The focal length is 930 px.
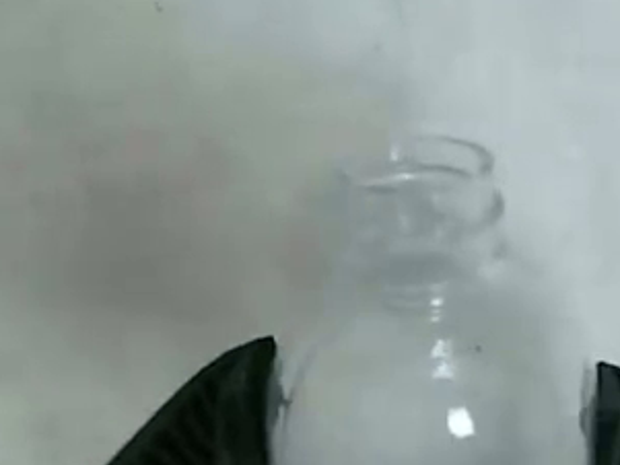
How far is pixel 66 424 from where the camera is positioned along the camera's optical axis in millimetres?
148

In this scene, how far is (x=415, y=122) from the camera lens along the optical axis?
121mm

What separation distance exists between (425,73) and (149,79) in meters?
0.04

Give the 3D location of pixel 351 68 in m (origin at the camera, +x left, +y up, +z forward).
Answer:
(-0.005, 0.021, 0.119)

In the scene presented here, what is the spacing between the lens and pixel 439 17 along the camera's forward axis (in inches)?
4.50

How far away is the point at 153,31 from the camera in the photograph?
121 millimetres

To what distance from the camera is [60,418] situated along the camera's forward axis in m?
0.15

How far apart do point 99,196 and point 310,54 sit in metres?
0.04

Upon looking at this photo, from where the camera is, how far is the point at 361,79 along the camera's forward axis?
4.70 inches

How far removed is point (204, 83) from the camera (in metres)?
0.12

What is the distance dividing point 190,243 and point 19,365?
1.37 inches

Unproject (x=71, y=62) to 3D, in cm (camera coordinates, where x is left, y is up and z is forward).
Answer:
(3.0, 2.1, 12.5)

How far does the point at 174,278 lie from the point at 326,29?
4.2cm

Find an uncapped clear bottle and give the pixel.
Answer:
(423, 449)

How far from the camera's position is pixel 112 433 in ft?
0.48
